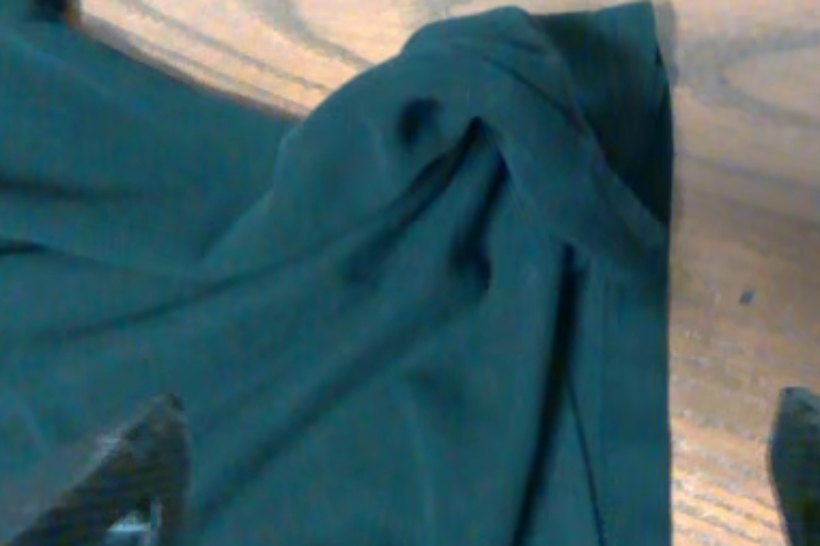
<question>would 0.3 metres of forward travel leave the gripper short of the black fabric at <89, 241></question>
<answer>no</answer>
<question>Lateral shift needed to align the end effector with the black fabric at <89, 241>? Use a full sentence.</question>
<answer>To line the gripper up with the black fabric at <89, 241>, it needs to move 16 centimetres to the left.</answer>
